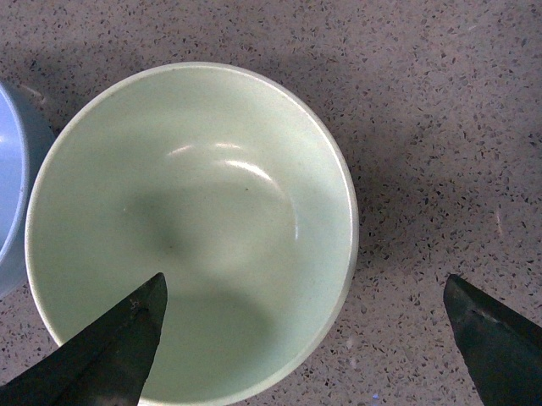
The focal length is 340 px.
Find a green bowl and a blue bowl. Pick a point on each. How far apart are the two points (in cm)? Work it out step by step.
Green bowl: pixel (196, 173), depth ≈ 18.5 cm
Blue bowl: pixel (27, 139), depth ≈ 14.3 cm
Offset across the image ≈ 6.5 cm
Depth offset = 18.5 - 14.3 = 4.2 cm
Total distance = √(offset across the image² + depth offset²) = √(6.5² + 4.2²) = 7.7 cm
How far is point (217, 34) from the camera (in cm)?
19.9
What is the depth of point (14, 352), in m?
0.193
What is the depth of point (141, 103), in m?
0.146
